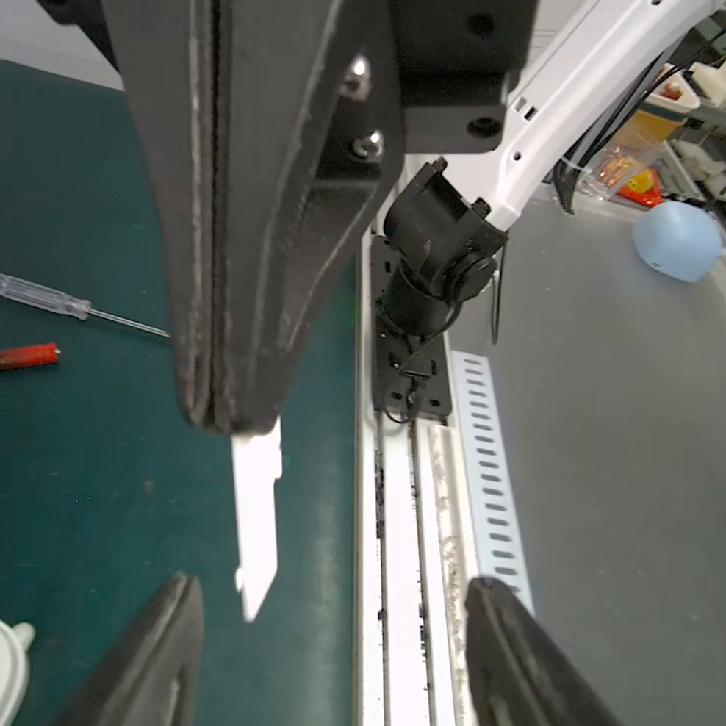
Operator: Is the red battery at (34, 356) on the left or right of the gripper as seen in the photo? Answer in JSON.
Robot: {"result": "left"}
Operator: So how far away from us is the screwdriver at (5, 286) in this picture, in mm? Answer in JSON.
Robot: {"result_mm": 385}
Operator: How much more must the gripper move forward for its fingers to be level with the red battery at (34, 356), in mm? Answer in JSON.
Robot: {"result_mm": 248}
